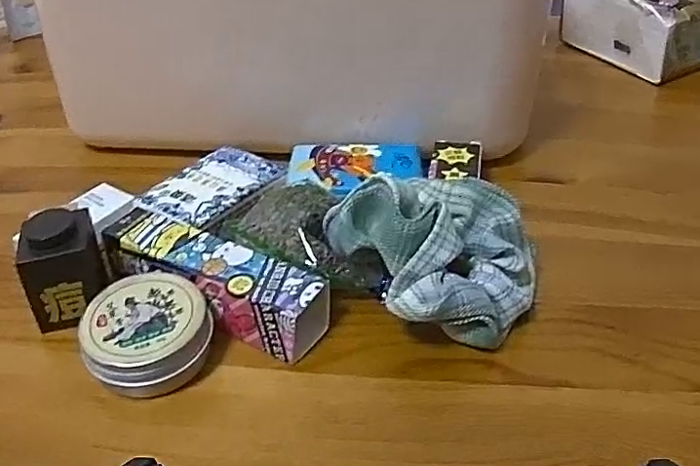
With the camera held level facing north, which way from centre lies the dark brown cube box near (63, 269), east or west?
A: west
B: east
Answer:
A: west
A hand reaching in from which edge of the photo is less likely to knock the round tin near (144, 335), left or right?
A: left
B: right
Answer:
B: right
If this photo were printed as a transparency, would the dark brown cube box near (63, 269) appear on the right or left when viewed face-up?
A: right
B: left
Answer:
B: left
